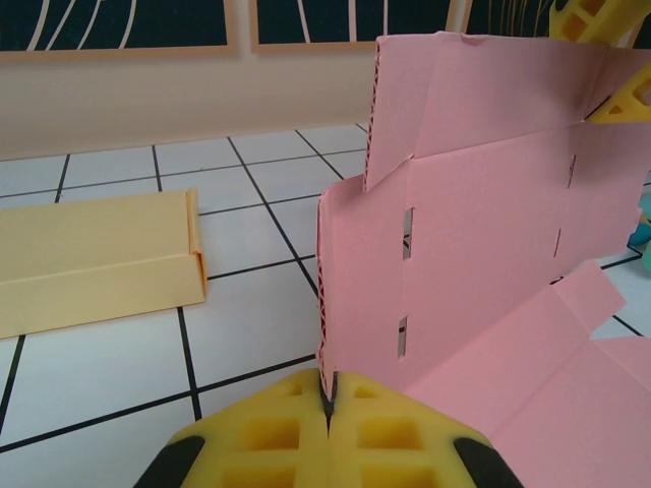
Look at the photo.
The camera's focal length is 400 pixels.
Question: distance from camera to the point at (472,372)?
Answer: The point at (472,372) sits about 21.7 centimetres away.

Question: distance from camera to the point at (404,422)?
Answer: The point at (404,422) sits about 7.0 centimetres away.

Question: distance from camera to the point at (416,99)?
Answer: The point at (416,99) sits about 10.9 centimetres away.

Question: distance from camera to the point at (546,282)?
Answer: The point at (546,282) sits about 25.5 centimetres away.

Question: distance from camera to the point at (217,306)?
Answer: The point at (217,306) sits about 29.2 centimetres away.

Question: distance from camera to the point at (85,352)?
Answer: The point at (85,352) sits about 25.5 centimetres away.

